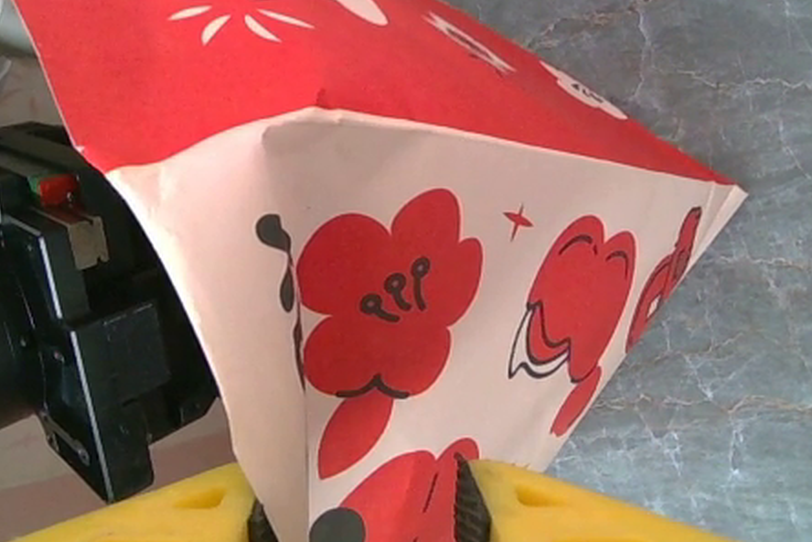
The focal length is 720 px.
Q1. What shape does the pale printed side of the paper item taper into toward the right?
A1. A pointed corner

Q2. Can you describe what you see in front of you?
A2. A folded paper item with a red side and a pale side fills much of the view, decorated with floral prints. My two yellow gripper fingers are at the bottom edge, with the paper between them. A black mechanical part is on the left, and a grey marbled surface with pale veins is on the right.

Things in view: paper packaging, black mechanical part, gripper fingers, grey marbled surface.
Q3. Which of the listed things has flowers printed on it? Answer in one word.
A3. Packaging

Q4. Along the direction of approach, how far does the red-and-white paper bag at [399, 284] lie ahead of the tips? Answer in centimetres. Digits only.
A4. 2.6

